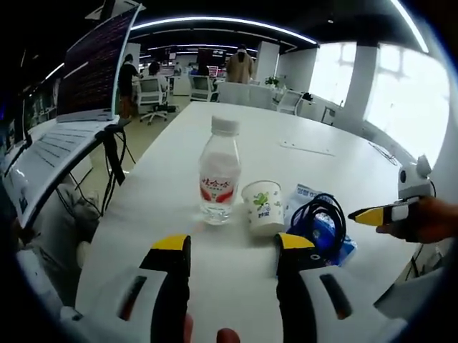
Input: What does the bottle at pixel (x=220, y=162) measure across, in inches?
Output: 2 in
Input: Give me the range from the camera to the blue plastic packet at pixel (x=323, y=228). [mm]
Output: 213 mm
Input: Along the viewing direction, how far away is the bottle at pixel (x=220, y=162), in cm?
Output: 17 cm
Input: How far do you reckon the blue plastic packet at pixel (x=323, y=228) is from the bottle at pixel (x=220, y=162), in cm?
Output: 21 cm
